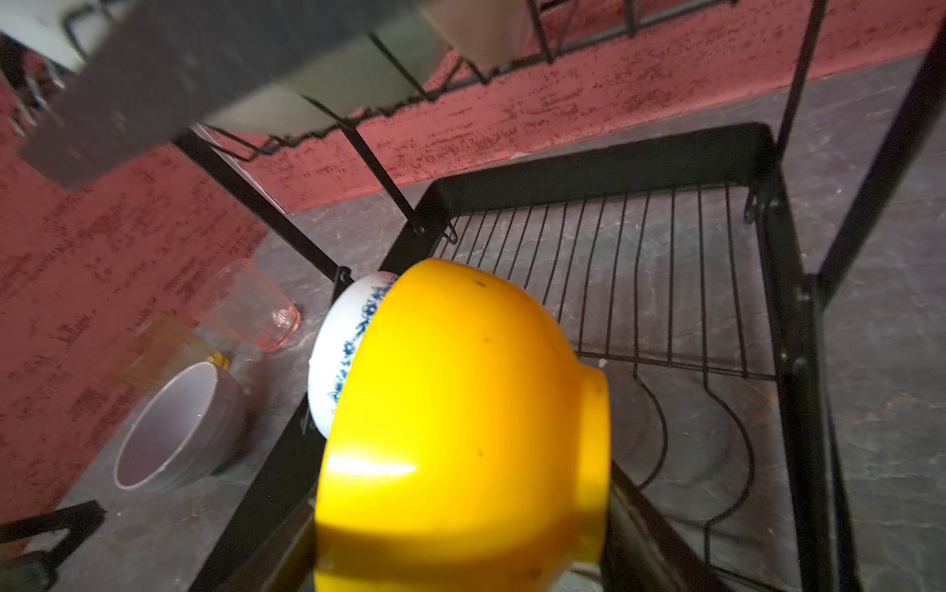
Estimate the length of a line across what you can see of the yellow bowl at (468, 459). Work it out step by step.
True span ≈ 6.5 cm
Edge pixels: (333, 425), (609, 425)
Span in pixels = 609 - 333 = 276 px
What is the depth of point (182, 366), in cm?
40.4
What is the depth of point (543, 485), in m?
0.072
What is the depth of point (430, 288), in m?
0.089
